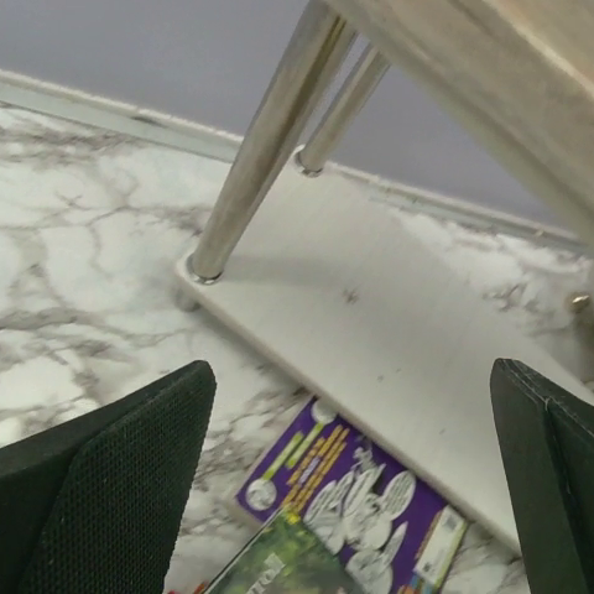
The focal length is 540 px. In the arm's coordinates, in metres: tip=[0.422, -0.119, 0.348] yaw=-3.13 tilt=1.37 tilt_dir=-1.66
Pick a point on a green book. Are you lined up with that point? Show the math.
Green book: pixel (282, 563)
Going straight down, the gripper lands at: (167, 502)
Error right in the image ≈ 0.054 m
Error up in the image ≈ -0.045 m
Image right, in the arm's axes = (cos(yaw), sin(yaw)) = (cos(-3.13), sin(-3.13)) = (-1.000, -0.012)
Image up, in the arm's axes = (-sin(yaw), cos(yaw)) = (0.012, -1.000)
Move = error right × image right + error up × image up = 0.054 × (-1.000, -0.012) + (-0.045) × (0.012, -1.000) = (-0.055, 0.044) m
Goal = tip + move = (0.422, -0.119) + (-0.055, 0.044) = (0.367, -0.075) m
Length of the move = √((-0.055)² + 0.044²) = 0.070 m
Lined up (within 0.02 m)? 0.070 ≥ 0.02, so no
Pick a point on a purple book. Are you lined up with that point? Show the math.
Purple book: pixel (381, 519)
Going straight down, the gripper lands at: (167, 502)
Error right in the image ≈ 0.176 m
Error up in the image ≈ -0.006 m
Image right, in the arm's axes = (cos(yaw), sin(yaw)) = (cos(-3.13), sin(-3.13)) = (-1.000, -0.012)
Image up, in the arm's axes = (-sin(yaw), cos(yaw)) = (0.012, -1.000)
Move = error right × image right + error up × image up = 0.176 × (-1.000, -0.012) + (-0.006) × (0.012, -1.000) = (-0.176, 0.004) m
Goal = tip + move = (0.422, -0.119) + (-0.176, 0.004) = (0.246, -0.115) m
Length of the move = √((-0.176)² + 0.004²) = 0.176 m
Lined up (within 0.02 m)? 0.176 ≥ 0.02, so no
